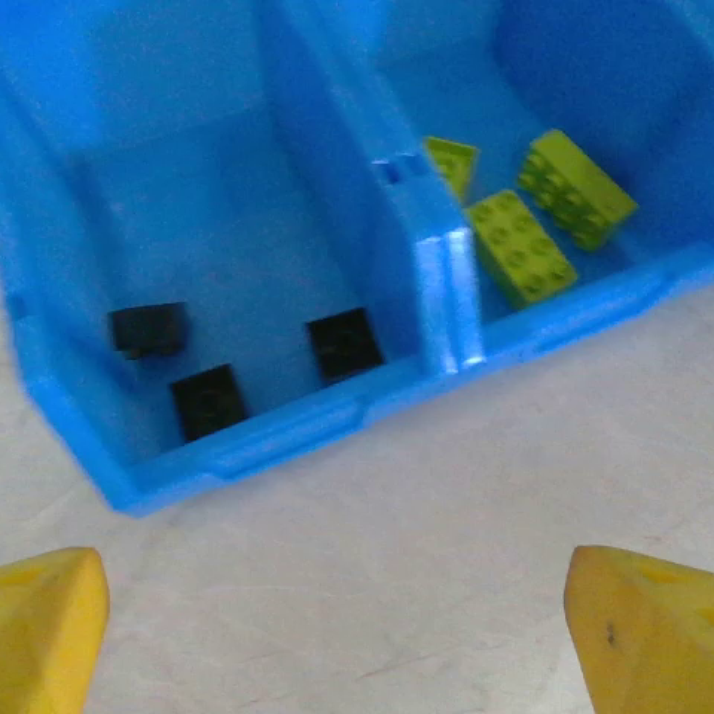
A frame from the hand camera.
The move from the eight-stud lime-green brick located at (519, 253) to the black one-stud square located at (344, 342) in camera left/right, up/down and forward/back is 0.09 m left, 0.05 m down and 0.02 m back.
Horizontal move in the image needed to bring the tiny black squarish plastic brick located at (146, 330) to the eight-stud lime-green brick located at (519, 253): right.
